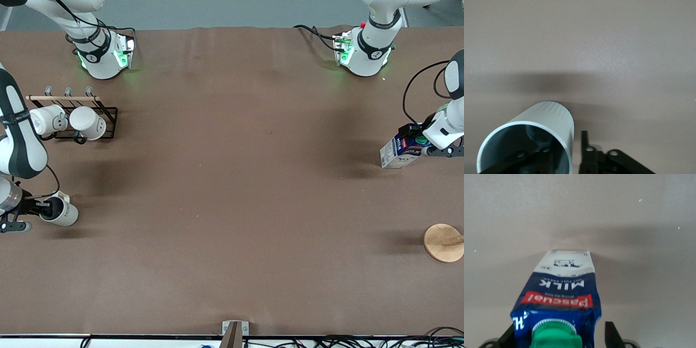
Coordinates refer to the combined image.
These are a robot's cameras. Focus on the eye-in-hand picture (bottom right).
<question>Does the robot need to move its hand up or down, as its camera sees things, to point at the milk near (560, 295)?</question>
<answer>The gripper should go up.</answer>
